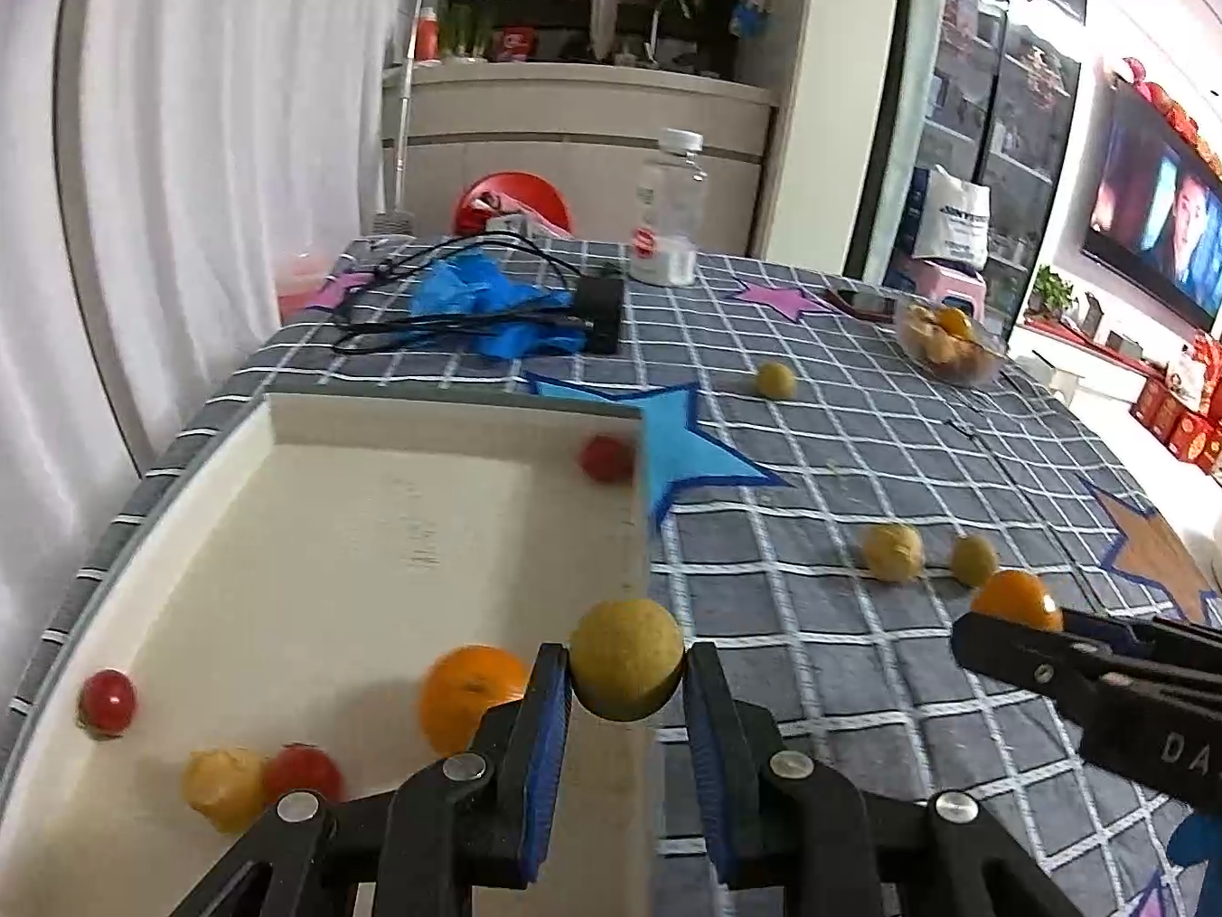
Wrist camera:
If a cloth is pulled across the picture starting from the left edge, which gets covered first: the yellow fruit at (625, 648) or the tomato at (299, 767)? the tomato
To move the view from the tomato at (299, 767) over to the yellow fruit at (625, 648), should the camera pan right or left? right
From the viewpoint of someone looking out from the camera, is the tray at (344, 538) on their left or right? left
